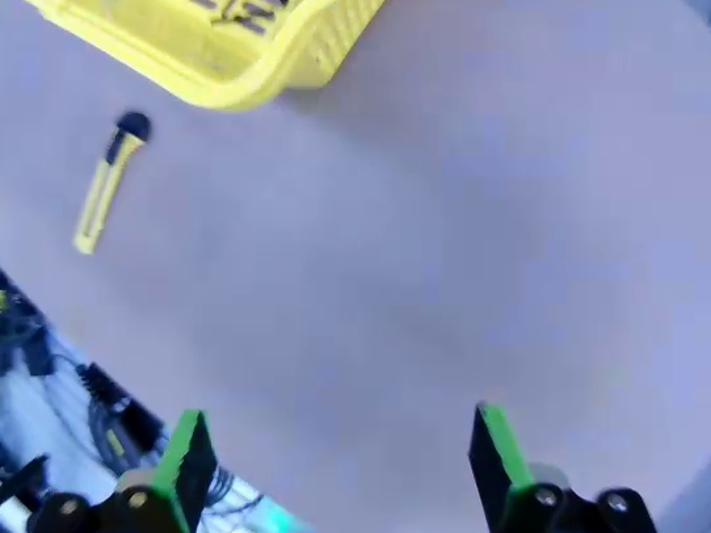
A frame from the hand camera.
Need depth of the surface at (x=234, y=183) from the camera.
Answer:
About 381 mm
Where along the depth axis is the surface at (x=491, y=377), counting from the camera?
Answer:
About 371 mm
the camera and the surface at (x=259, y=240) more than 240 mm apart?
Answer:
Yes
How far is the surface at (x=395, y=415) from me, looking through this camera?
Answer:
About 391 mm
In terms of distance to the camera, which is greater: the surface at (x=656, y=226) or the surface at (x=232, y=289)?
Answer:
The surface at (x=232, y=289)
